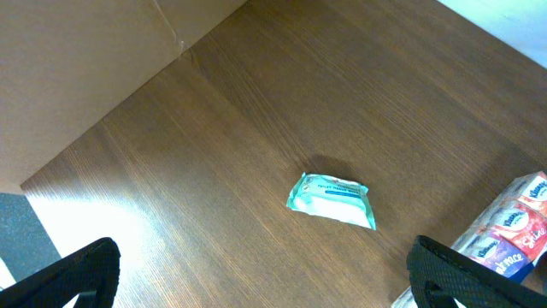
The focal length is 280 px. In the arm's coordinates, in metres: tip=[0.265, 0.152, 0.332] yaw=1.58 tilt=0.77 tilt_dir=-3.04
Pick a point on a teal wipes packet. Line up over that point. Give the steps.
Teal wipes packet: pixel (329, 197)
Going straight down, the gripper lands at: (293, 246)
Gap right in the image ≈ 0.052 m
Gap up in the image ≈ 0.067 m
Image right, in the arm's axes = (cos(yaw), sin(yaw)) = (cos(1.58), sin(1.58)) = (-0.009, 1.000)
Image up, in the arm's axes = (-sin(yaw), cos(yaw)) = (-1.000, -0.009)
Move = gap right × image right + gap up × image up = 0.052 × (-0.009, 1.000) + 0.067 × (-1.000, -0.009) = (-0.067, 0.051) m
Goal = tip + move = (0.265, 0.152) + (-0.067, 0.051) = (0.198, 0.203) m
Distance to move = √((-0.067)² + 0.051²) = 0.084 m
Lined up before moving (within 0.02 m)? 0.084 ≥ 0.02, so no
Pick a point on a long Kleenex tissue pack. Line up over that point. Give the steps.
Long Kleenex tissue pack: pixel (502, 242)
Going straight down, the gripper lands at: (293, 246)
Gap right in the image ≈ 0.260 m
Gap up in the image ≈ 0.006 m
Image right, in the arm's axes = (cos(yaw), sin(yaw)) = (cos(1.58), sin(1.58)) = (-0.009, 1.000)
Image up, in the arm's axes = (-sin(yaw), cos(yaw)) = (-1.000, -0.009)
Move = gap right × image right + gap up × image up = 0.260 × (-0.009, 1.000) + 0.006 × (-1.000, -0.009) = (-0.008, 0.260) m
Goal = tip + move = (0.265, 0.152) + (-0.008, 0.260) = (0.257, 0.412) m
Distance to move = √((-0.008)² + 0.260²) = 0.260 m
Lined up before moving (within 0.02 m)? 0.260 ≥ 0.02, so no
